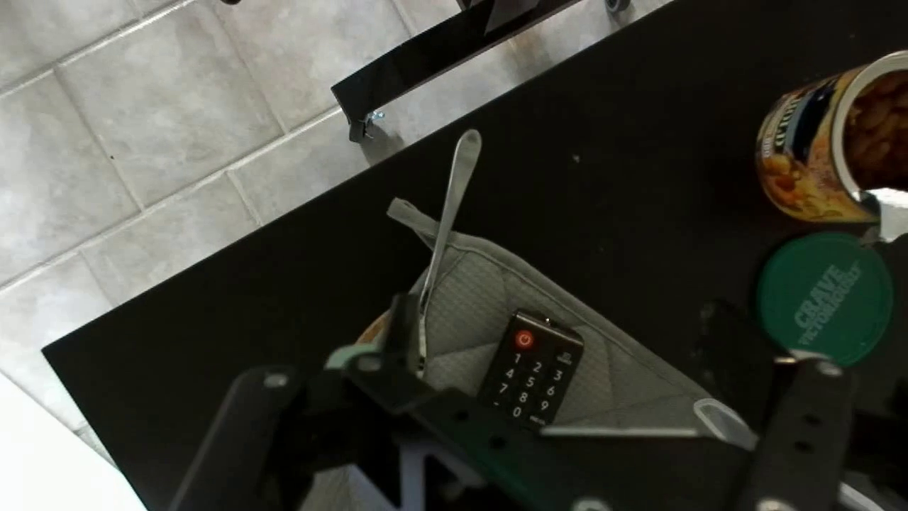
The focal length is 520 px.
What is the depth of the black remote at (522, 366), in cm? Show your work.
True size ≈ 4.1 cm
Edges: (495, 354), (566, 386)
Size in pixels = √((566 − 495)² + (386 − 354)²) = 78 px
Depth = focal length × true size / size in pixels = 520 × 4.1 / 78 = 27.3 cm
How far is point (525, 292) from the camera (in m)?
0.291
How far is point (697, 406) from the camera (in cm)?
30.0
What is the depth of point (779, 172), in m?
0.298
